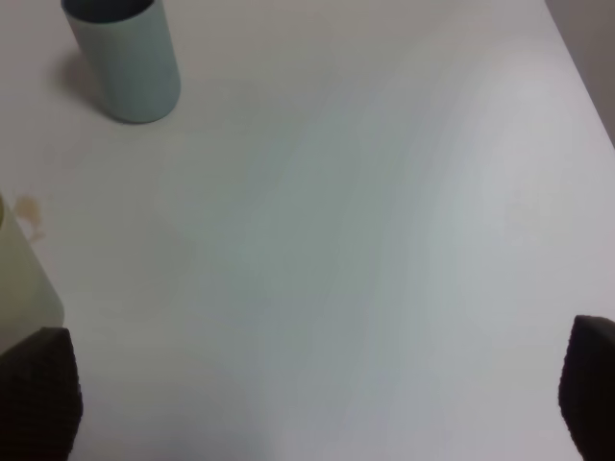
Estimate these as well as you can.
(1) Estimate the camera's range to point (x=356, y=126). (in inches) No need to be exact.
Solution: Looks like 18 inches.
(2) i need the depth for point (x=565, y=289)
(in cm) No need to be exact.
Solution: The depth is 37 centimeters.
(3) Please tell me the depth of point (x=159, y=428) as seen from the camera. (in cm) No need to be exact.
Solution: The camera is 32 centimeters from point (x=159, y=428).
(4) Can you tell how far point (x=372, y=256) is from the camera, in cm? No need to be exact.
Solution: 39 centimeters.
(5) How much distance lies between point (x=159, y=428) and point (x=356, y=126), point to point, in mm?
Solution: It's about 272 millimeters.
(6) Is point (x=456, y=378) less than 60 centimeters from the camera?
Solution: Yes
